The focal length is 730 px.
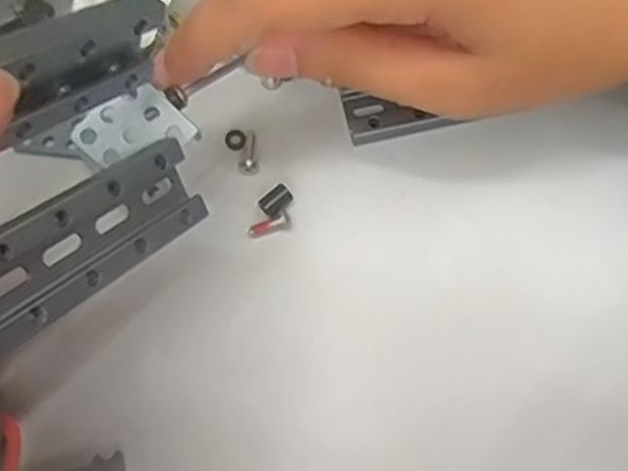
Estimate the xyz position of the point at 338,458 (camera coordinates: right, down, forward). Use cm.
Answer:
(0.7, 6.8, 22.2)

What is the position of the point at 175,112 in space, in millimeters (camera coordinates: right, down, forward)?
(-38, -34, 203)

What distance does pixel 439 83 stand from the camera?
0.658 ft

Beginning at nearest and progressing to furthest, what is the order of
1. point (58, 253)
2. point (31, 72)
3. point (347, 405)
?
point (31, 72), point (58, 253), point (347, 405)

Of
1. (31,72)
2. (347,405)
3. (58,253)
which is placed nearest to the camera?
(31,72)

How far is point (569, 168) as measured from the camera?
0.811ft

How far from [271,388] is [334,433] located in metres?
0.024

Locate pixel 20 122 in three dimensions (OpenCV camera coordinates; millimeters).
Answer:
(-64, -24, 162)

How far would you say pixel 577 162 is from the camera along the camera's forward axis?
0.811ft

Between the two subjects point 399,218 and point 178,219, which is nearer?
point 178,219

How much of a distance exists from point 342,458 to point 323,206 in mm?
81

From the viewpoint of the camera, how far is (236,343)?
9.13 inches

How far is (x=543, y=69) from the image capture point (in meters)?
0.191

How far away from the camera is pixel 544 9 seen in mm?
180

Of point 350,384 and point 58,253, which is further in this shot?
point 350,384

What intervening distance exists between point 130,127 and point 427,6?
0.086 m

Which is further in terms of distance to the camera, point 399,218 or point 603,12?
point 399,218

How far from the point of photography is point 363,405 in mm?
228

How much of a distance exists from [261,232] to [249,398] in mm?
54

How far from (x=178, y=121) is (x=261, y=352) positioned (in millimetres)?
77

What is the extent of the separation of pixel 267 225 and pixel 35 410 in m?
0.091

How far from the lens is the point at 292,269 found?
0.241m

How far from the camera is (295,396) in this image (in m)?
0.228
